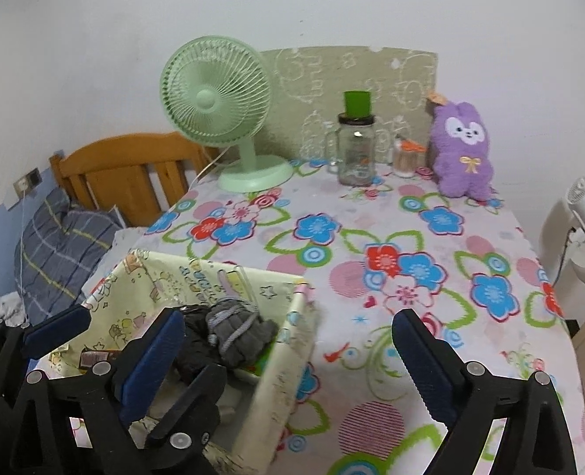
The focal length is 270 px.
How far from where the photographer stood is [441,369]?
2.69 inches

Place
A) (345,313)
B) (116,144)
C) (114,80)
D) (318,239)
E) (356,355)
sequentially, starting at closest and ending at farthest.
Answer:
(356,355) < (345,313) < (318,239) < (114,80) < (116,144)

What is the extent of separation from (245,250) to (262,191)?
0.188m

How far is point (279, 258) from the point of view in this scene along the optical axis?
0.377 meters

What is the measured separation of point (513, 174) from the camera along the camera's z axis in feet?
1.692

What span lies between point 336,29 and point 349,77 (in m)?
0.118

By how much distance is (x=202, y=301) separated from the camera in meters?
0.258

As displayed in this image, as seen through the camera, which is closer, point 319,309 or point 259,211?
point 319,309

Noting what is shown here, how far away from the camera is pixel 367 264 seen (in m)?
0.349

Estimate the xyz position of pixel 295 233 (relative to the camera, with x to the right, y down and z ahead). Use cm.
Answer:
(0.5, -0.7, 42.0)

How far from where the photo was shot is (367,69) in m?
0.493

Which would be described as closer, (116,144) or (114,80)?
(114,80)

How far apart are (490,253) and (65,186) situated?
60.28 inches

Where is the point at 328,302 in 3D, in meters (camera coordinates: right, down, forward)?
(0.042, 0.075, 0.305)

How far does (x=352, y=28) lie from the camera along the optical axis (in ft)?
1.447

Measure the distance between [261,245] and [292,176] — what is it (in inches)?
9.33

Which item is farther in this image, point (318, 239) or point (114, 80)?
point (114, 80)

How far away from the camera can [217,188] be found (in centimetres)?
57.7

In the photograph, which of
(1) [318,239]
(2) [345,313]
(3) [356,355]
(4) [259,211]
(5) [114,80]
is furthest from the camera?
(5) [114,80]

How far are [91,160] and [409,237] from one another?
3.555 ft

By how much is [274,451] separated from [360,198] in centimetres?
42.6

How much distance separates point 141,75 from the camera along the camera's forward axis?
0.596 metres

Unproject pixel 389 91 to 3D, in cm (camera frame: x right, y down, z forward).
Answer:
(21.7, -32.4, 51.1)
